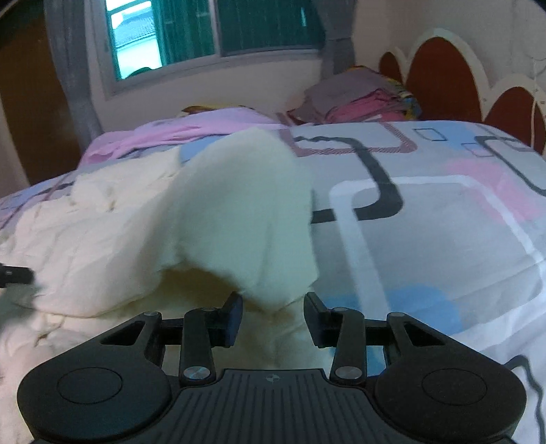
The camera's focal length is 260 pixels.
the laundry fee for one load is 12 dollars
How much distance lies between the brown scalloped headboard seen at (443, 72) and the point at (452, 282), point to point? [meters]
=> Roughly 1.367 m.
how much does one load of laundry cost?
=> 12 dollars
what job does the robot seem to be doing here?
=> it looks like it's handling or tidying the bedding on a bed.
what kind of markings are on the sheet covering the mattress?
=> big dark and pinkish line shapes
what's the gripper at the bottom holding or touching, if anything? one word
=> nothing
